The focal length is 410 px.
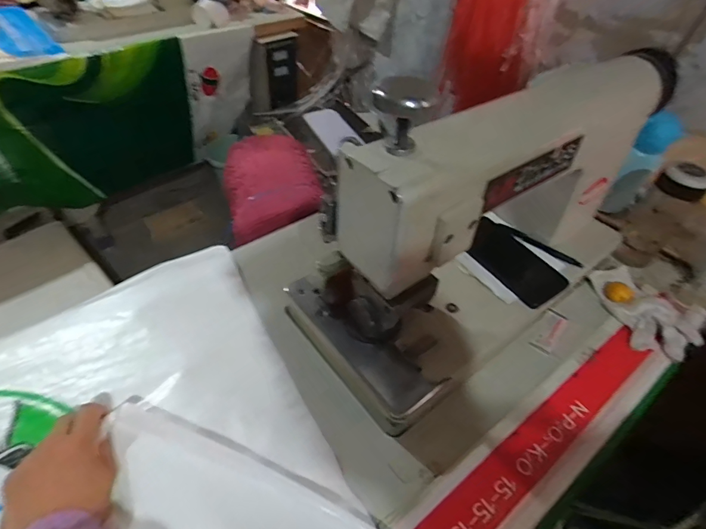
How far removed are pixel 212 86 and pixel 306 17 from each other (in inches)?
23.51

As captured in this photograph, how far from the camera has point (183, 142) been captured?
5.641 ft

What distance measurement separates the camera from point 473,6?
1057mm

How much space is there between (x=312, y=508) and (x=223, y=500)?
8.2 cm

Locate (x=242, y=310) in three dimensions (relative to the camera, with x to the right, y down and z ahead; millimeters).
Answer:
(-157, 66, 585)

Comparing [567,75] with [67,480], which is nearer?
[67,480]

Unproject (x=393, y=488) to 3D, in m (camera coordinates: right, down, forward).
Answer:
(0.043, 0.240, 0.441)

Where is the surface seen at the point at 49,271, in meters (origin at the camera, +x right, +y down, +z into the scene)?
(-1.038, 0.026, 1.411)

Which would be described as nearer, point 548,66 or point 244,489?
point 244,489

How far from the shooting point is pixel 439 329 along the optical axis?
0.512 m

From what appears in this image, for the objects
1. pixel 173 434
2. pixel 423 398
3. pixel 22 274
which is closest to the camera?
pixel 173 434

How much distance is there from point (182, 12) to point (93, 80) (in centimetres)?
40.0

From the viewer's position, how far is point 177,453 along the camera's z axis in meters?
0.407

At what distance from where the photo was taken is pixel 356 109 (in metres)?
1.882

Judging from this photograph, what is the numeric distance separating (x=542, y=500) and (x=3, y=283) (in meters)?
1.647

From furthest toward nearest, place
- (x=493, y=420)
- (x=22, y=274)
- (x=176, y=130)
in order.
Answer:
(x=176, y=130), (x=22, y=274), (x=493, y=420)

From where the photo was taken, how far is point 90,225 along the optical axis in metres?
1.692

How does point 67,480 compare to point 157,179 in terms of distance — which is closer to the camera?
point 67,480

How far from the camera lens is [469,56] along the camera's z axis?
1.126 metres

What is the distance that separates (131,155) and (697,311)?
5.864 feet

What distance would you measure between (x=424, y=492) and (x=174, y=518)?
9.75 inches

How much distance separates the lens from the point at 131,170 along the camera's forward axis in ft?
5.440

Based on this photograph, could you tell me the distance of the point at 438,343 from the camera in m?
0.511
